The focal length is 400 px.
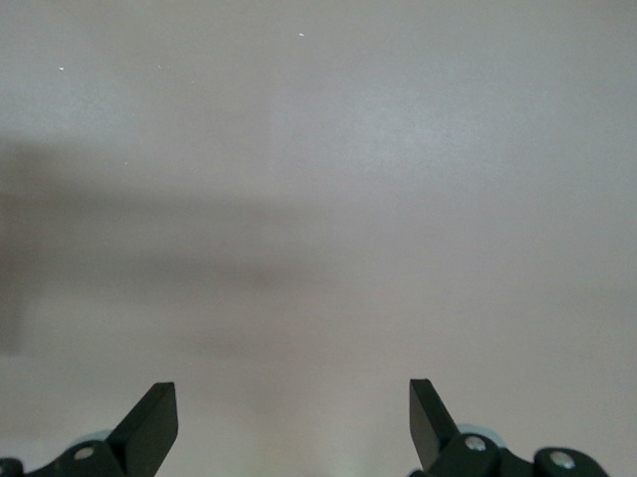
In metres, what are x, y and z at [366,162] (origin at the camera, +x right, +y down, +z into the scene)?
(0.067, -0.108, 0.561)

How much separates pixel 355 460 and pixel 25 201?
661 millimetres

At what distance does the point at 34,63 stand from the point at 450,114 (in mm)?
583

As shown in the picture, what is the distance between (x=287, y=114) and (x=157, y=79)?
0.615 ft

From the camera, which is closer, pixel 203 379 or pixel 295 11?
pixel 295 11

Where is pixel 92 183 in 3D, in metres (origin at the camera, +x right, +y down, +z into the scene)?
(-0.333, -0.081, 0.583)

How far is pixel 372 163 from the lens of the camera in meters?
0.56

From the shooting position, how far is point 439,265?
1.916 feet

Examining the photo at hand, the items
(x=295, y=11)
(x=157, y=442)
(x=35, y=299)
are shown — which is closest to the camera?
(x=157, y=442)

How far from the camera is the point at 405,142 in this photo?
0.55 metres

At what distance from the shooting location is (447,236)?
0.58m

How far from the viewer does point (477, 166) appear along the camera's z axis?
0.56 metres

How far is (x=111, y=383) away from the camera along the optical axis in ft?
2.11

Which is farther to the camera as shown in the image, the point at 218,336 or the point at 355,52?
the point at 218,336

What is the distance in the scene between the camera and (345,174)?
22.25 inches

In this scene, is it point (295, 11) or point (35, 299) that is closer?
point (295, 11)

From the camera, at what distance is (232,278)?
601 millimetres

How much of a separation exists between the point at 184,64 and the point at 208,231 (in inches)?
9.23

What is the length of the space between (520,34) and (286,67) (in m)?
0.32

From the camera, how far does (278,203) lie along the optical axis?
577 mm

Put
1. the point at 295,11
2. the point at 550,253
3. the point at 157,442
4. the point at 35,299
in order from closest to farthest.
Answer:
the point at 157,442 → the point at 295,11 → the point at 550,253 → the point at 35,299

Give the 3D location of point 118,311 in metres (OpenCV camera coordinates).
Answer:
(-0.314, 0.115, 0.619)

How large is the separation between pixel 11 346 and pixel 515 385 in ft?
2.66
